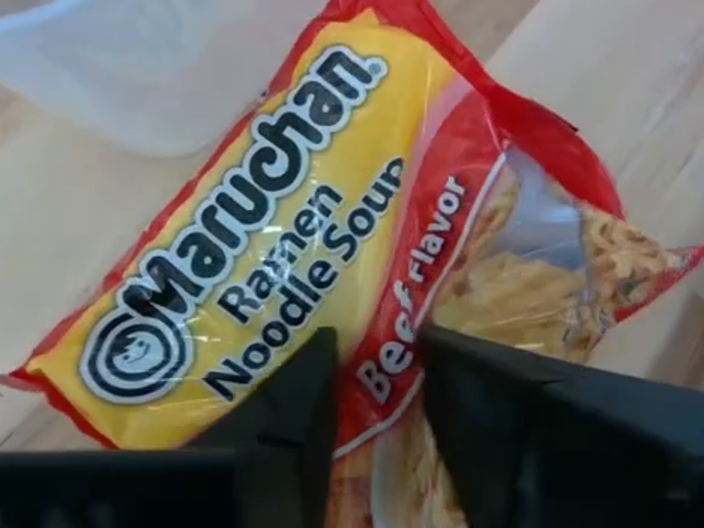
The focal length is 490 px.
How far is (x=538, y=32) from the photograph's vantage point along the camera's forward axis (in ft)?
0.368

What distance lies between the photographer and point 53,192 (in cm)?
10.5

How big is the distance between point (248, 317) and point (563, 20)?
0.097 metres

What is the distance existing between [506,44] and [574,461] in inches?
3.68

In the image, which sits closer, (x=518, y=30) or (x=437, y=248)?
(x=437, y=248)

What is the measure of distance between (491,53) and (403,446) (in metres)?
0.088

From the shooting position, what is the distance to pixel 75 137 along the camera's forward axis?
10.5cm

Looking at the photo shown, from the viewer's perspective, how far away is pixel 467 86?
9.2cm

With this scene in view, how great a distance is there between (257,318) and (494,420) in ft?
0.141

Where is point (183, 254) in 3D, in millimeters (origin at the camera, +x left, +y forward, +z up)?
(30, 85, 2)

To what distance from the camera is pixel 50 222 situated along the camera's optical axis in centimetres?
10.6

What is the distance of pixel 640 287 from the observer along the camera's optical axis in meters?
0.093

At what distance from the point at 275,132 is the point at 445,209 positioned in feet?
0.111

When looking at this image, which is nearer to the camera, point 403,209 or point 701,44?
point 403,209

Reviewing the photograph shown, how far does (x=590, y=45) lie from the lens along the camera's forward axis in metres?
0.113

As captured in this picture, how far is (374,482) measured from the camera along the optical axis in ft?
0.307

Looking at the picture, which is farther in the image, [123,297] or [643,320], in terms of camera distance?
[643,320]

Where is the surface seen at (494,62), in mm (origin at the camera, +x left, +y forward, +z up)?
(-32, 112, 46)

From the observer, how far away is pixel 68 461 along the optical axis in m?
0.034

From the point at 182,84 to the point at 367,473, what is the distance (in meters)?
0.091

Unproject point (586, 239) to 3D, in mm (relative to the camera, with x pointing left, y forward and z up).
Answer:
(-44, 93, 5)
